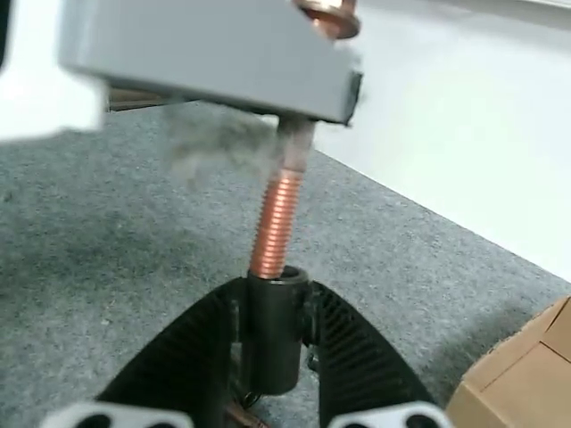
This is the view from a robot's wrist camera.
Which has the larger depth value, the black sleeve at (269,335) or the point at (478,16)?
The point at (478,16)
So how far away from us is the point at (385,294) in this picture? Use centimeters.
36.4 centimetres
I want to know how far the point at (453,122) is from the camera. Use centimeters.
45.9 centimetres
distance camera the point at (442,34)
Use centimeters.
43.9 centimetres
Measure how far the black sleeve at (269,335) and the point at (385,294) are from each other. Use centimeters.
27.3 centimetres
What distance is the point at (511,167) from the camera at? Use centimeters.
43.1 centimetres
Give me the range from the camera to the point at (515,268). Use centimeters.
42.8 centimetres
